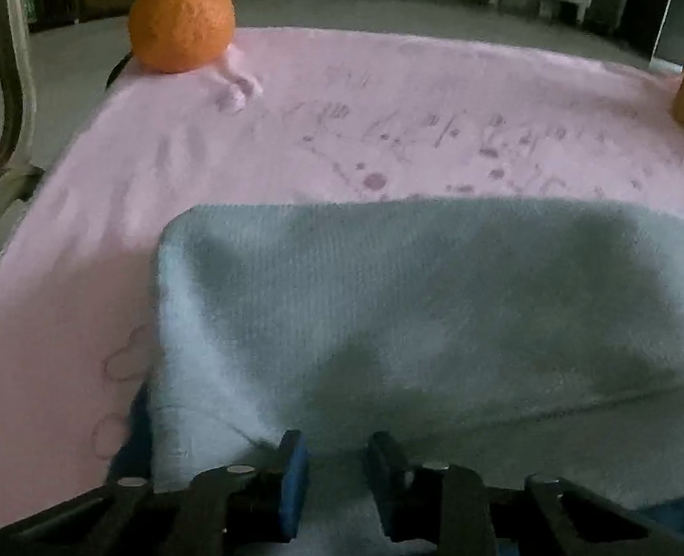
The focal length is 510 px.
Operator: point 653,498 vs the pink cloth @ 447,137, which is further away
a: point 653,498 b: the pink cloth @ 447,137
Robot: b
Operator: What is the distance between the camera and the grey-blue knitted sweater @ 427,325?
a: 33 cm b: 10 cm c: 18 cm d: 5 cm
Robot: c
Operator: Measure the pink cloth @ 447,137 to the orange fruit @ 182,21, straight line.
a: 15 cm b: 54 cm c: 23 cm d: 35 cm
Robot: c
